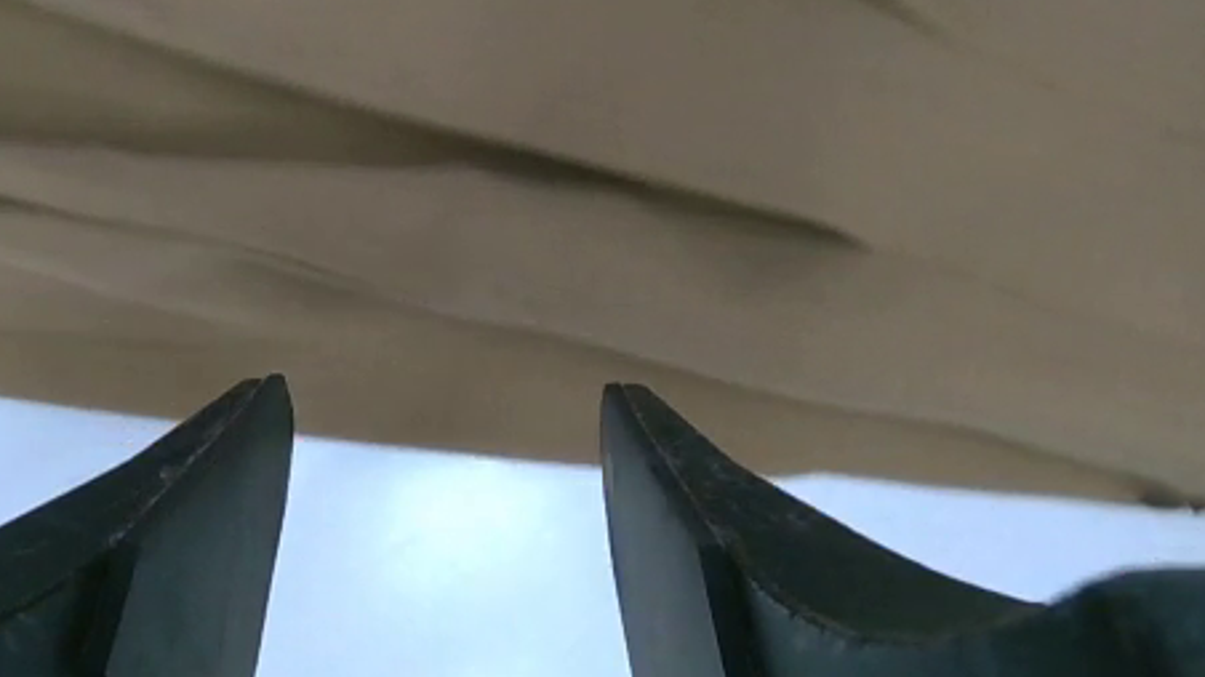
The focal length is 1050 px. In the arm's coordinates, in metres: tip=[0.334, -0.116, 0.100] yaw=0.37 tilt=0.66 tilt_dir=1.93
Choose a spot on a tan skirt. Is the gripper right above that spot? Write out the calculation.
Tan skirt: pixel (475, 33)
Spot straight below the gripper: (456, 263)
Offset right in the picture ≈ 0.005 m
Offset up in the picture ≈ 0.052 m
Picture right, in the arm's axes = (cos(yaw), sin(yaw)) = (cos(0.37), sin(0.37)) = (0.932, 0.362)
Picture up, in the arm's axes = (-sin(yaw), cos(yaw)) = (-0.362, 0.932)
Move = offset right × picture right + offset up × picture up = 0.005 × (0.932, 0.362) + 0.052 × (-0.362, 0.932) = (-0.014, 0.050) m
Target = tip + move = (0.334, -0.116) + (-0.014, 0.050) = (0.320, -0.066) m
Distance to move = √((-0.014)² + 0.050²) = 0.052 m
Lined up (within 0.02 m)? 0.052 ≥ 0.02, so no
